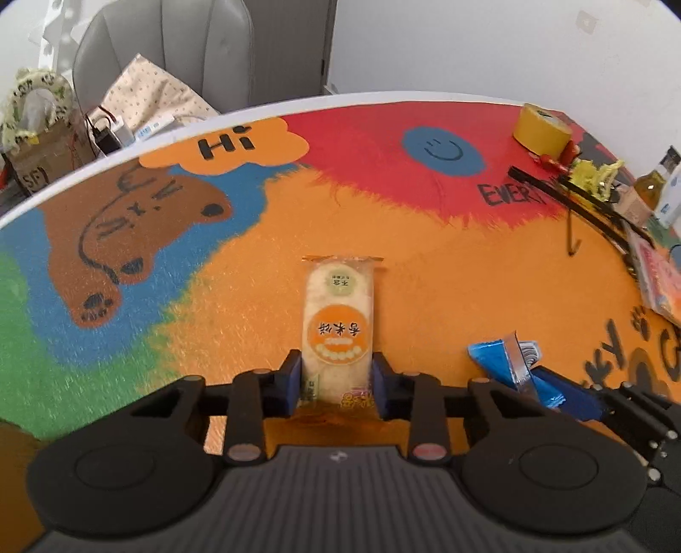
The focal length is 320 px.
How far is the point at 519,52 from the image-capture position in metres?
0.60

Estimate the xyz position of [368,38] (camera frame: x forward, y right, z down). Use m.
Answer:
(1.168, 0.151, -1.166)

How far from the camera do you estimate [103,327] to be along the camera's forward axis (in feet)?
0.55

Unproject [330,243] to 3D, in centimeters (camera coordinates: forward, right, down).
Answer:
(22.2, -0.4, -2.9)

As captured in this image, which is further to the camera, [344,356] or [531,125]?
[531,125]

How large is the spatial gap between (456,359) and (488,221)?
13.8 centimetres

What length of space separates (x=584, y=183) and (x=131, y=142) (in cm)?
85.9

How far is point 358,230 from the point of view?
0.23 m

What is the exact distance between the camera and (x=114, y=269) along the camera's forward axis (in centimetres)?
19.2

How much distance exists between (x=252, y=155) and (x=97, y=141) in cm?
54.8

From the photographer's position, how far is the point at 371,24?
3.602 feet

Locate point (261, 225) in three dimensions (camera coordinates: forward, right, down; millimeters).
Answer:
(225, -55, -43)

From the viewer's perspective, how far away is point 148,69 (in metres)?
0.54

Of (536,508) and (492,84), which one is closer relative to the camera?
(536,508)

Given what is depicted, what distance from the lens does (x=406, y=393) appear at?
0.348 feet

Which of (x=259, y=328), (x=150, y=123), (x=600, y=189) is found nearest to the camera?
(x=259, y=328)

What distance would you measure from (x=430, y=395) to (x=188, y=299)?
16.0 cm

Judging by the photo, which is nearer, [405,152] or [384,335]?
[384,335]

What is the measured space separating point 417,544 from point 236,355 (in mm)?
154

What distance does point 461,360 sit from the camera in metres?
0.18

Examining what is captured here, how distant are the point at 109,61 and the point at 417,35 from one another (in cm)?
105.2

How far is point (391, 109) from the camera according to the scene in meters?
0.35

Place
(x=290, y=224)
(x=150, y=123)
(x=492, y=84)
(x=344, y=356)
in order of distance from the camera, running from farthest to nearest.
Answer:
(x=492, y=84) > (x=150, y=123) > (x=290, y=224) > (x=344, y=356)
